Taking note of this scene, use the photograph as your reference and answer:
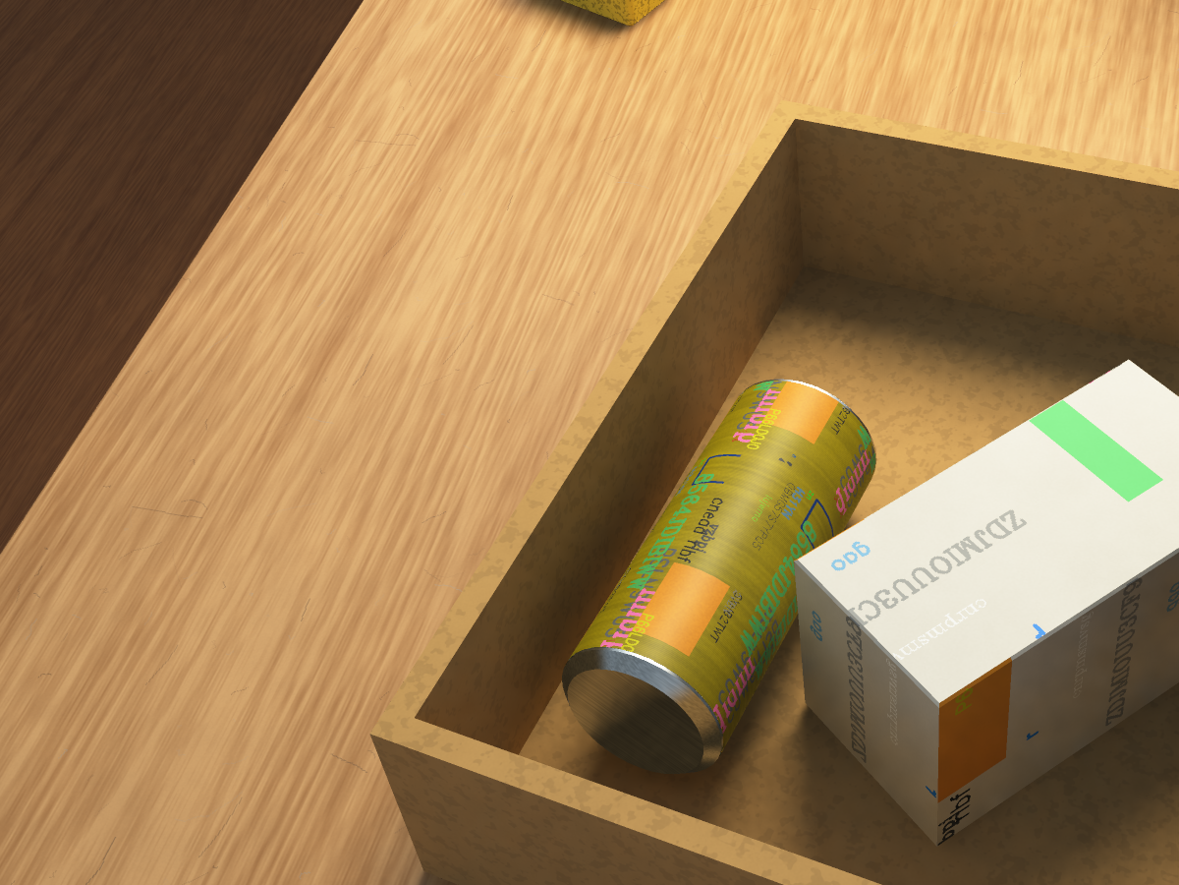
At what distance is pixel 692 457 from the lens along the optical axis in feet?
2.118

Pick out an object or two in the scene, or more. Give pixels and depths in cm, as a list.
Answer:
- box (1003, 605): 49.3 cm

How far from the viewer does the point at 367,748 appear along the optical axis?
581 millimetres

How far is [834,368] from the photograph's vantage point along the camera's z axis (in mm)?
667

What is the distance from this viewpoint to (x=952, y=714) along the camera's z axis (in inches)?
18.93

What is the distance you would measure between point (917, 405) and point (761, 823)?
181 mm

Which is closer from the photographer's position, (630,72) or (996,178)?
(996,178)

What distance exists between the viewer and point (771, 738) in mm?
560

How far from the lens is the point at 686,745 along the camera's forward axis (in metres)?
0.524

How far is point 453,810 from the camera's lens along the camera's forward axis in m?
0.505

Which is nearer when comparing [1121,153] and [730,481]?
[730,481]

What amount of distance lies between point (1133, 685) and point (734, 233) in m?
0.207

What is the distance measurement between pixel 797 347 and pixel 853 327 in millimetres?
23

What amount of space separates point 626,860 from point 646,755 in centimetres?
6.4

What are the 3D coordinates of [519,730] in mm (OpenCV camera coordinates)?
(-22, 91, 564)

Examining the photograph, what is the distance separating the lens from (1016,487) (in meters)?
0.522

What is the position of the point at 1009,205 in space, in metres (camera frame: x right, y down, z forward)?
(0.150, -0.085, 0.639)

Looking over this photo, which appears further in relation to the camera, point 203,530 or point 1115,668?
point 203,530
